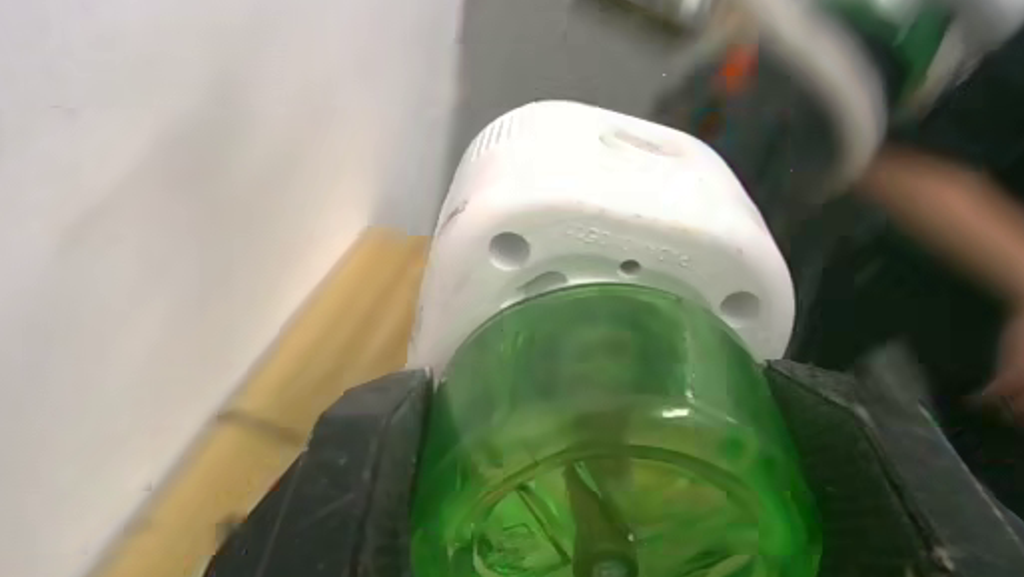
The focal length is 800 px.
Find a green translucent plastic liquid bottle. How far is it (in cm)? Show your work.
Pixel: (617, 530)
Opposite edges: (418, 488), (805, 488)
Span in the image = 805 - 418 = 387 px
Physical span ≈ 3.9 cm
Distance = focal length * physical span / span in the image = 800 * 3.9 / 387 = 8.1 cm
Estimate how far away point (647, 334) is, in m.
0.085
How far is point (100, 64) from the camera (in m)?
0.267
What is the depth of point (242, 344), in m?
0.405
